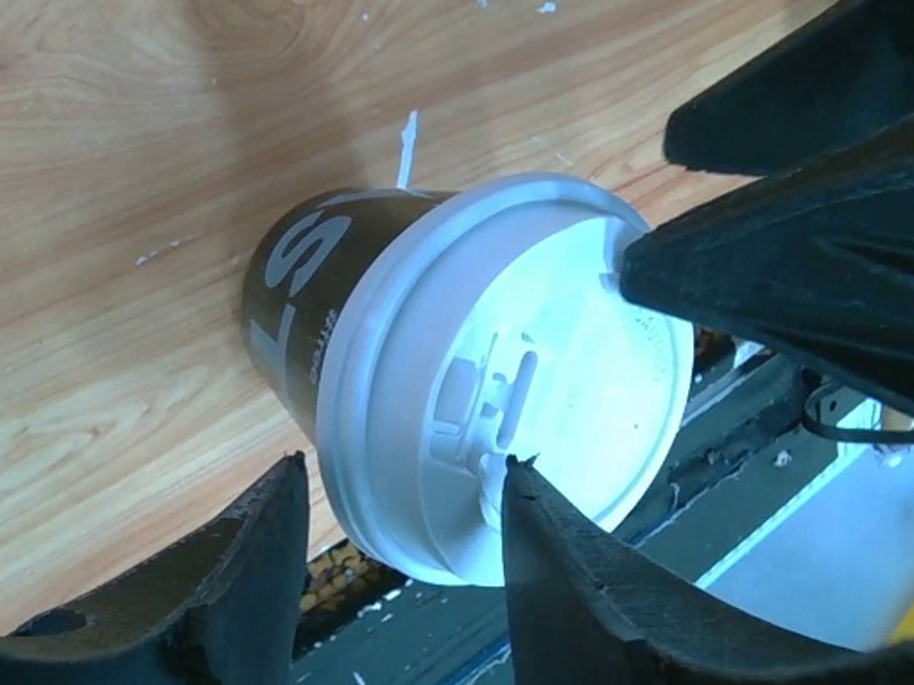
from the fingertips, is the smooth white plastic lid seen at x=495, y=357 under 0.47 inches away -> No.
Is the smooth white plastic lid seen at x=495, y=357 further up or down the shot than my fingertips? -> Up.
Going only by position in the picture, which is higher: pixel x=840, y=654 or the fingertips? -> The fingertips.
